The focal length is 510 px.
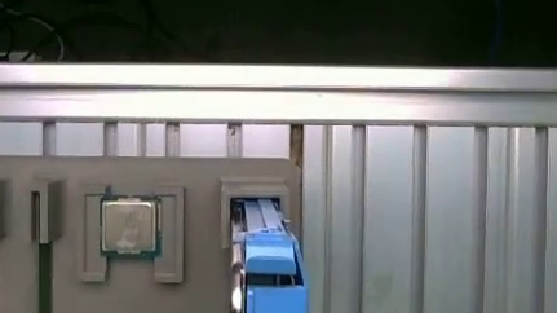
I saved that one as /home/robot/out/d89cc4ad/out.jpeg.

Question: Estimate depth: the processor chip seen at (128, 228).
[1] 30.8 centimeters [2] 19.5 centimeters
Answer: 1

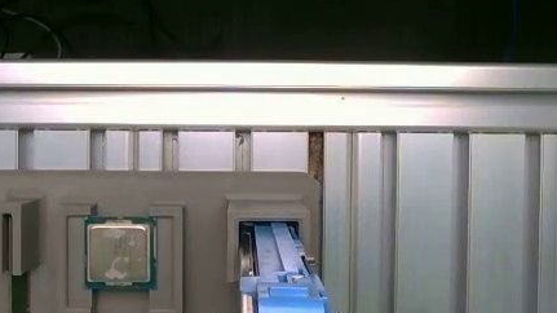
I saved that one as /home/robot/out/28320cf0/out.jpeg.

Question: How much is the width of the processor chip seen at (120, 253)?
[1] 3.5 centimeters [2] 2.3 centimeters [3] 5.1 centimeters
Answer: 1

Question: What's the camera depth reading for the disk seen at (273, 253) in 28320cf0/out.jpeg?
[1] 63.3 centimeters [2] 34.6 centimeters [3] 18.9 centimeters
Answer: 3

